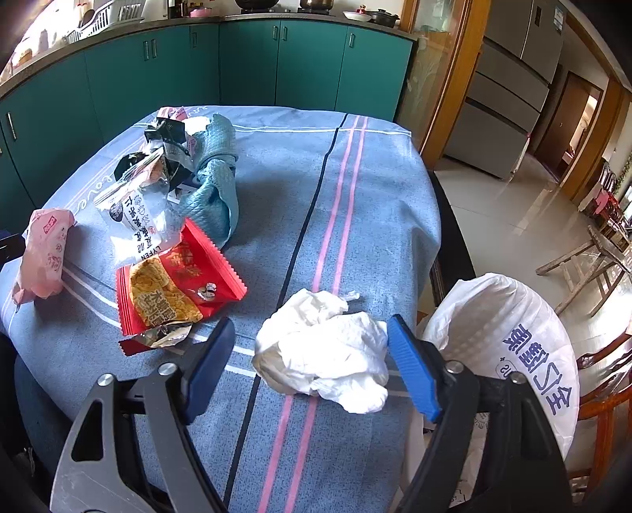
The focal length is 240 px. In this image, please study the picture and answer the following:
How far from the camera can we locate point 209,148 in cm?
17.7

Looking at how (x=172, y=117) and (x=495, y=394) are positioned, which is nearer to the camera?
(x=495, y=394)

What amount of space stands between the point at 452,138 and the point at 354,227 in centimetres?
163.0

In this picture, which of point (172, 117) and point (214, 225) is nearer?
point (214, 225)

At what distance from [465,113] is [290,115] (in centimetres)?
144.8

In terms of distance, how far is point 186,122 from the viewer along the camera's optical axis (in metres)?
0.192

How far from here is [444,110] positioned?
0.937 meters

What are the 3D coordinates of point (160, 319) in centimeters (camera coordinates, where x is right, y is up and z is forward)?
(-9.6, -4.0, 12.9)

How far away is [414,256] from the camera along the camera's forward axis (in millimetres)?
190

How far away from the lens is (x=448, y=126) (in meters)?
1.039

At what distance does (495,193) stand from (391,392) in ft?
5.938

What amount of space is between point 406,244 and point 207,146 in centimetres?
18.7

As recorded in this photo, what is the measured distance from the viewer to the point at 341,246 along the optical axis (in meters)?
0.194

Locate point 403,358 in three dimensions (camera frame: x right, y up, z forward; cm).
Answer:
(3.8, -4.3, 9.1)

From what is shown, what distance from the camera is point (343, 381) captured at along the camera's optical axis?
9.8 centimetres

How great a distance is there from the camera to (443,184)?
123.9 cm

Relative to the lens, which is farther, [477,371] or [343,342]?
[477,371]

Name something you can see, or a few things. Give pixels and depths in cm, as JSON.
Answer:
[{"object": "crumpled white tissue", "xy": [328, 355], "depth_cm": 9.8}, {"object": "red snack packet", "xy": [178, 284], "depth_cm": 13.1}]
